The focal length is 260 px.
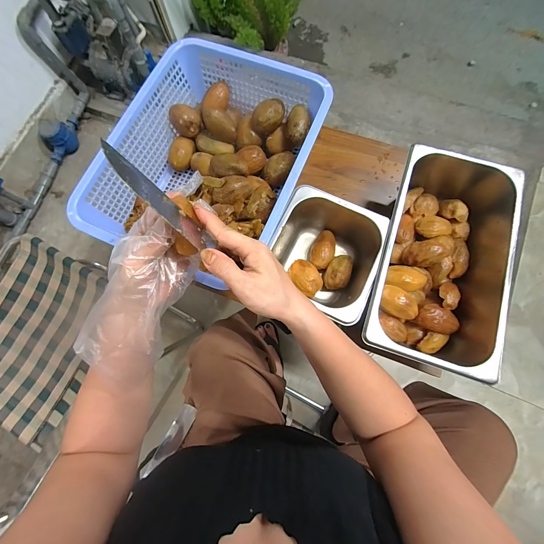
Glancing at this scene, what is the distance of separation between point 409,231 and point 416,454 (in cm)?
31.8

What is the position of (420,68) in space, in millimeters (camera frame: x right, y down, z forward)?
(838, -1147, 1466)

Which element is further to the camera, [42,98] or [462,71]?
[462,71]

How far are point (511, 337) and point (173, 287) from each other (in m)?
1.116

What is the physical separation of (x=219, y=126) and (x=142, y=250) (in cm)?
31.4

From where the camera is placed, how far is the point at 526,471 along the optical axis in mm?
784

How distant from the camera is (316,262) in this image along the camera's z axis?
0.437 m

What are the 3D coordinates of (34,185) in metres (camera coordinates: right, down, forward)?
(-0.988, -0.361, 1.083)

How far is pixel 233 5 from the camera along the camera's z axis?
1145 millimetres

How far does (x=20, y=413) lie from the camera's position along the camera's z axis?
61.2 centimetres

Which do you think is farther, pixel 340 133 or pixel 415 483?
pixel 340 133

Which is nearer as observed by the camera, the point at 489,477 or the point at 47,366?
the point at 489,477

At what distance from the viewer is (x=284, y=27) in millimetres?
1165

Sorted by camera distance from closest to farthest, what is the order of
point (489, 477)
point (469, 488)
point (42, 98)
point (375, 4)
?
point (469, 488), point (489, 477), point (42, 98), point (375, 4)

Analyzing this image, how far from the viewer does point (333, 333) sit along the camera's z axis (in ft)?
0.879

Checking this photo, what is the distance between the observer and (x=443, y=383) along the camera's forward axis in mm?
854

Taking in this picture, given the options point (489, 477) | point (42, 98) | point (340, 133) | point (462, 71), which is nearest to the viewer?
point (489, 477)

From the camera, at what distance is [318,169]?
1.687ft

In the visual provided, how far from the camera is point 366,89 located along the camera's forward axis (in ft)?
3.709

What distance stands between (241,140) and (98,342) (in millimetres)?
408

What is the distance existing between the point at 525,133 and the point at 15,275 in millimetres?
1826

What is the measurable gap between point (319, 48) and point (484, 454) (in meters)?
1.963

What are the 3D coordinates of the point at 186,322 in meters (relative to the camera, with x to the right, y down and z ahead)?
(-0.304, 0.181, 0.926)
